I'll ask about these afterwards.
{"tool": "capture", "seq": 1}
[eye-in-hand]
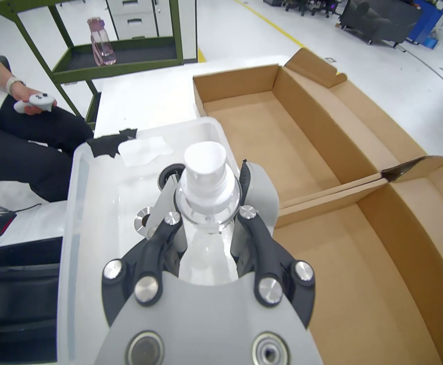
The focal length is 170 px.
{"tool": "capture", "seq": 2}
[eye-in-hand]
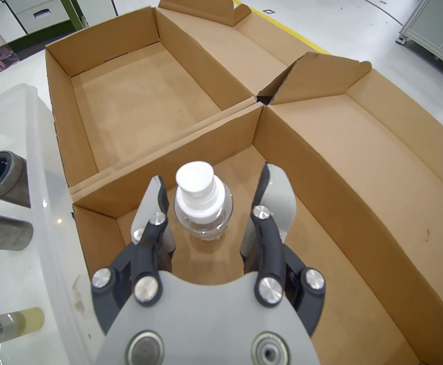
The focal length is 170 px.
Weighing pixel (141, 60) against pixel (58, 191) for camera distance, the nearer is pixel (58, 191).
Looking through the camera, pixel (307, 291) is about 6 centimetres away.
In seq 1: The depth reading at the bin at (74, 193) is 18 centimetres.
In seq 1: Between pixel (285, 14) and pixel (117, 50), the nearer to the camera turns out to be pixel (117, 50).
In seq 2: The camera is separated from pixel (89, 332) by 15 centimetres.
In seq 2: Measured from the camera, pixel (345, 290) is 16 centimetres away.
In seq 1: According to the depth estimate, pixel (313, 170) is 30 centimetres from the camera.
